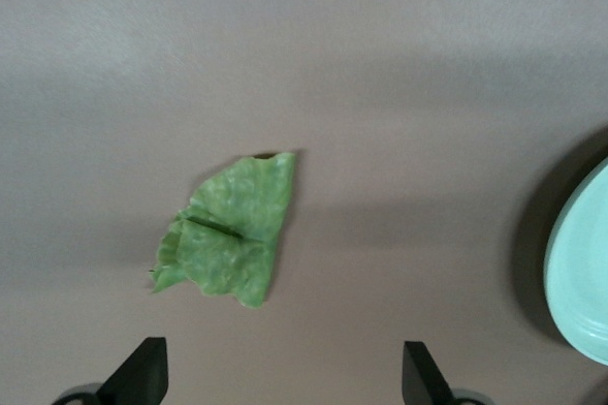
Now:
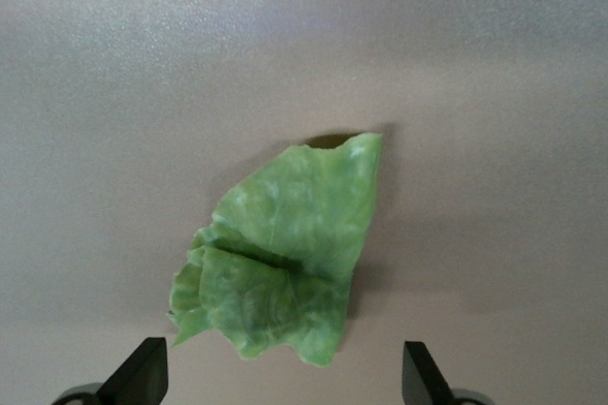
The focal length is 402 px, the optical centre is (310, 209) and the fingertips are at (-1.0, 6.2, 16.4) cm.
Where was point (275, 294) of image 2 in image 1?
[227, 251]
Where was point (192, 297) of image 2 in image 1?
[172, 253]
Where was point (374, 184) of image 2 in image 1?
[290, 181]
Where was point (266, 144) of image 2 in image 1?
[227, 156]
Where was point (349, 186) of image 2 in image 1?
[275, 181]
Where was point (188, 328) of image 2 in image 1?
[164, 281]
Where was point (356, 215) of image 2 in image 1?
[279, 199]
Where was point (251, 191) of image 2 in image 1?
[218, 183]
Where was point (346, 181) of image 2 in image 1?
[273, 178]
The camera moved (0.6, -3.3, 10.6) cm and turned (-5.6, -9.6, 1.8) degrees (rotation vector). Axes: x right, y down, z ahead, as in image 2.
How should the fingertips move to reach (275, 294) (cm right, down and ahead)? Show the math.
Same point in image 1: (227, 251)
Lens distortion: small
With the camera's turn undone = (227, 251) rotated by (5.6, 9.6, -1.8) degrees = (297, 213)
Parallax in y = 213 - 294 = -81 px
Pixels from centre = 213 - 209 = 4 px
Depth = (focal length * move down - pixels from centre * move ahead) / parallax = (402 * (-3.3) - 4 * 10.6) / (-81) = (-1326.6 - 42.4) / (-81) = -1369 / (-81) = 16.9 cm
Right of the camera = (x - centre x) * depth / focal length = (275 - 310) * 16.9 / 402 = -1.5 cm
Down from the camera = (y - centre y) * depth / focal length = (294 - 209) * 16.9 / 402 = 3.6 cm
Offset = (right, down, depth) - fingertips = (-1.5, 3.6, 16.9) - (-1.0, 6.2, 16.4) = (-0.5, -2.6, 0.5) cm
Between the fingers? no
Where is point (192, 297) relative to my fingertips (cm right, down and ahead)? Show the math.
Same point in image 1: (172, 253)
Lens distortion: small
With the camera's turn undone = (172, 253) rotated by (5.6, 9.6, -1.8) degrees = (245, 216)
Parallax in y = 216 - 297 = -81 px
Pixels from centre = 216 - 209 = 7 px
Depth = (focal length * move down - pixels from centre * move ahead) / parallax = (402 * (-3.3) - 7 * 10.6) / (-81) = (-1326.6 - 74.2) / (-81) = -1400.8 / (-81) = 17.3 cm
Right of the camera = (x - centre x) * depth / focal length = (192 - 310) * 17.3 / 402 = -5.1 cm
Down from the camera = (y - centre y) * depth / focal length = (297 - 209) * 17.3 / 402 = 3.8 cm
Offset = (right, down, depth) - fingertips = (-5.1, 3.8, 17.3) - (-1.0, 6.2, 16.4) = (-4.1, -2.4, 0.9) cm
Between the fingers? no
